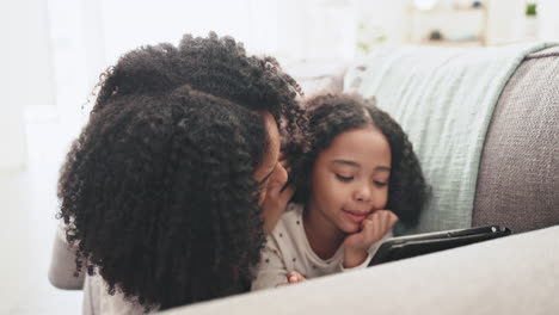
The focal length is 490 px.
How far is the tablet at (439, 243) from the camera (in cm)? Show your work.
Edges: (370, 258), (508, 228)
Real size ≈ 19.8 cm
Size in pixels = √((508 - 370)² + (258 - 228)²) = 141 px
Depth = focal length · real size / size in pixels = 490 · 19.8 / 141 = 68.8 cm
